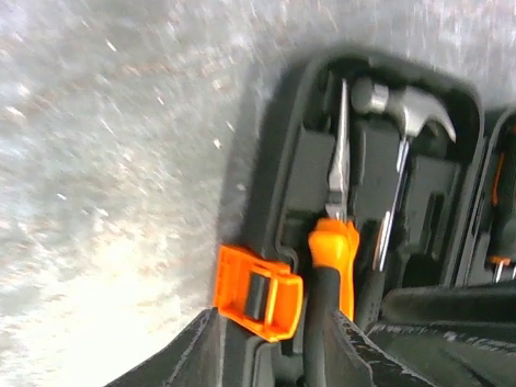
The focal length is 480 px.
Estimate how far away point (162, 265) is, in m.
0.235
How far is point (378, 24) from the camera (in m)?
0.268
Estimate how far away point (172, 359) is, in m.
0.101
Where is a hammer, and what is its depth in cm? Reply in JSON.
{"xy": [411, 106], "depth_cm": 26.4}
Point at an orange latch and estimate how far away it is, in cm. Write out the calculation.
Position in the image: (259, 288)
Endpoints: (243, 327), (267, 261)
Size in pixels = sqrt((267 - 243)**2 + (327 - 261)**2) = 70 px
Physical size ~ 3.6 cm
Depth = focal length * physical size / size in pixels = 480 * 3.6 / 70 = 24.7 cm
